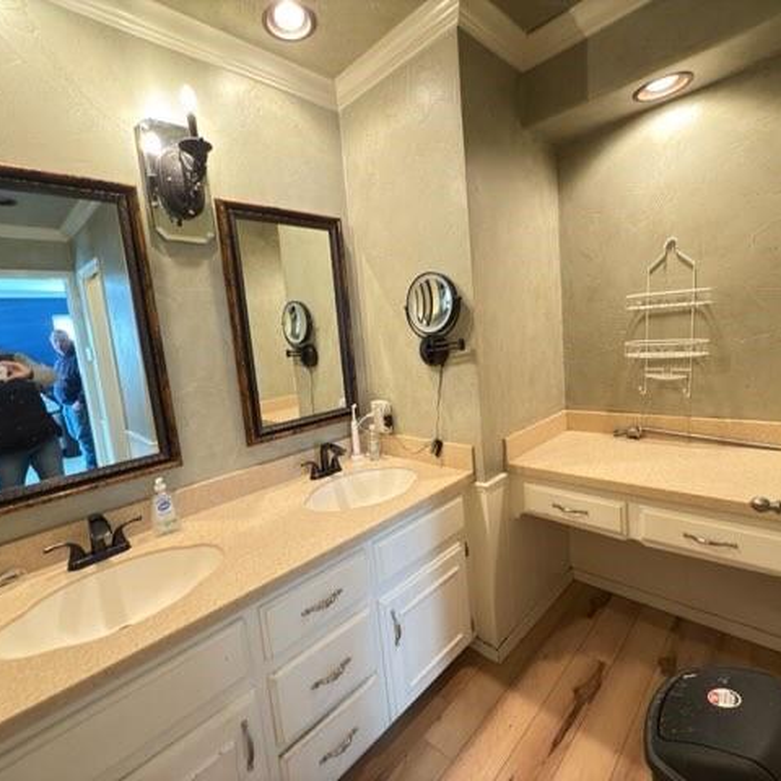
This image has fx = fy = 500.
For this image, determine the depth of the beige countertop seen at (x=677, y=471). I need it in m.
~1.71 meters
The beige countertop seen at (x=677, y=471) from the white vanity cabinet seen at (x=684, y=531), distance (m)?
~0.22 meters
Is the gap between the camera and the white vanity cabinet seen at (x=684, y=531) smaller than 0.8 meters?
no
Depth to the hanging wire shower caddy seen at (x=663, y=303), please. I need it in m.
~1.99 meters
